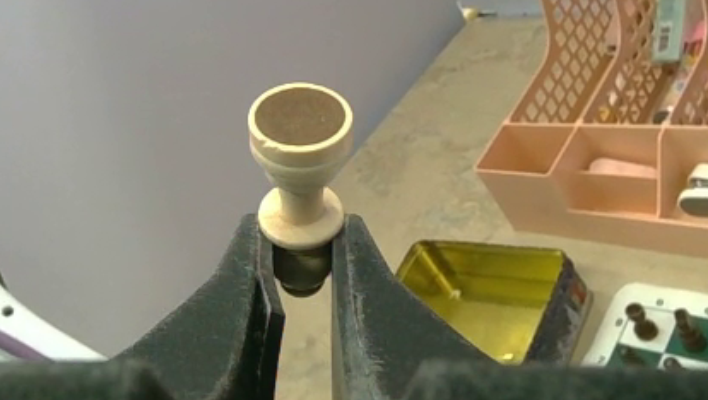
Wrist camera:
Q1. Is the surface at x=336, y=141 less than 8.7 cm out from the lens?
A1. No

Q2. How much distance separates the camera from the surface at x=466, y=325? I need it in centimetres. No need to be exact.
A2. 70 cm

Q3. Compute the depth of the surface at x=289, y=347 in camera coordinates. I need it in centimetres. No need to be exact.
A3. 82 cm

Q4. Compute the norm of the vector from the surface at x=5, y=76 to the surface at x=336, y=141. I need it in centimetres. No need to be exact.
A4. 76 cm

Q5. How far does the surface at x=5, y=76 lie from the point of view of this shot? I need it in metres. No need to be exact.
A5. 0.76 m

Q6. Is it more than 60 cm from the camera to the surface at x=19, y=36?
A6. Yes

